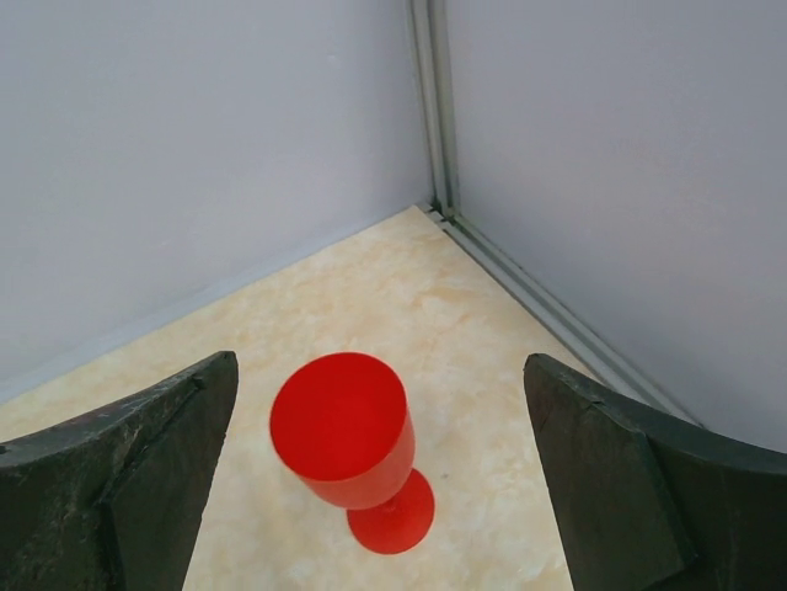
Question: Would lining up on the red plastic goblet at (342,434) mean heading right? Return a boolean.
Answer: False

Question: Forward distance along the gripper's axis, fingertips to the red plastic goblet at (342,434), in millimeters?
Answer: 61

